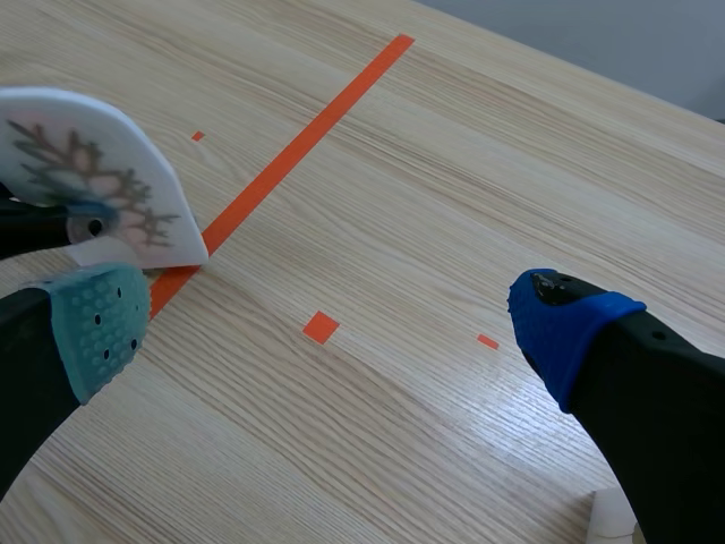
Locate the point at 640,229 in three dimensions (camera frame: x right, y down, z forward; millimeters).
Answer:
(227, -34, 368)

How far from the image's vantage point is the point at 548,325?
9.7 centimetres

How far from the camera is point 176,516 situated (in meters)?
0.258

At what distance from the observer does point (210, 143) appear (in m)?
0.393

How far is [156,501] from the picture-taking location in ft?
0.855

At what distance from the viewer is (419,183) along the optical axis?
15.03 inches

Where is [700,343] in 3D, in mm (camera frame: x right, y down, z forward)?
(244, 55, 323)

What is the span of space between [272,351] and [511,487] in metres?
0.177

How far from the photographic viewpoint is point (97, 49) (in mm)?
446

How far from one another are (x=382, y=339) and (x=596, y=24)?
3.693ft

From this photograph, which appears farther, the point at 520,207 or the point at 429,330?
the point at 520,207

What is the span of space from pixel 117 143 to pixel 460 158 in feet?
0.905

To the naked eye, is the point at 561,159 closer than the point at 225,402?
No

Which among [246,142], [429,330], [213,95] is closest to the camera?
[429,330]

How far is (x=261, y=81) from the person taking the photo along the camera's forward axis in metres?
0.434

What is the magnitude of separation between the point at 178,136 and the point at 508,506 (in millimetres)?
389

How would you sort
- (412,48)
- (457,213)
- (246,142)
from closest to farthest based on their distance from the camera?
(457,213) → (246,142) → (412,48)

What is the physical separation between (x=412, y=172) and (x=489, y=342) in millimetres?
161

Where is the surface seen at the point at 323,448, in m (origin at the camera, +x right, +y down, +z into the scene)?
(-0.029, 0.113, 0.279)

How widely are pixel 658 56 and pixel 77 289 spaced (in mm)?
1438

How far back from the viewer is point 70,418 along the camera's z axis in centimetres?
28.0

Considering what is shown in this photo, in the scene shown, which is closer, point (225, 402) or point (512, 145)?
point (225, 402)

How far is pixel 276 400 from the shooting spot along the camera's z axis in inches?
11.48
